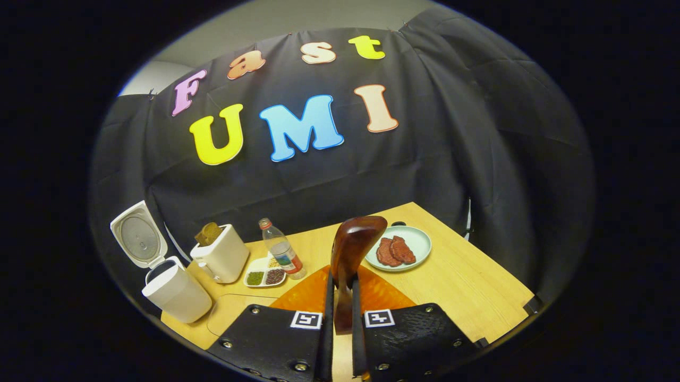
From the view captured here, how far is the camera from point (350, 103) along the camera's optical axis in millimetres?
703

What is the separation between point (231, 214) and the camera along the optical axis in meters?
0.770

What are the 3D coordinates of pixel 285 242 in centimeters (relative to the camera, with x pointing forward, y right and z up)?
(40.7, -14.5, -14.4)

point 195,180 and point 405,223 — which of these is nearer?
point 405,223

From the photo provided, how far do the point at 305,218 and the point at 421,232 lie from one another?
54.9cm

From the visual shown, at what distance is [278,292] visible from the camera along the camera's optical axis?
1.267 feet

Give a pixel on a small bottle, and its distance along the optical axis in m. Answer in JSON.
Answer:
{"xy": [281, 250], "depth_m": 0.396}

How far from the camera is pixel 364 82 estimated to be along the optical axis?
0.680 meters

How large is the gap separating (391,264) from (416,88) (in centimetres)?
91.0

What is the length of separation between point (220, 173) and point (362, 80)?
0.898 m

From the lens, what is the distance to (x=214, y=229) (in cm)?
47.7

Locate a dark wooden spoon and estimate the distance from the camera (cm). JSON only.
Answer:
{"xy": [356, 241], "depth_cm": 9.4}

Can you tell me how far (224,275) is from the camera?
402mm

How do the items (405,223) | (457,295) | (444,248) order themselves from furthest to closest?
(405,223) > (444,248) > (457,295)

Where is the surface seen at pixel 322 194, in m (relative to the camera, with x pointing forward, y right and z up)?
(0.798, -0.087, -0.005)

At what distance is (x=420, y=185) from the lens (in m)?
0.808

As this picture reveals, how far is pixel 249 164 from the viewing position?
724 mm

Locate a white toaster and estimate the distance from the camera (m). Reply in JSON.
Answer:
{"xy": [220, 254], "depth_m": 0.416}

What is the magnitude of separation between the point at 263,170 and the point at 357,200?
480mm

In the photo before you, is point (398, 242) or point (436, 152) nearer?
point (398, 242)

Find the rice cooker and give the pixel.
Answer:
(172, 292)
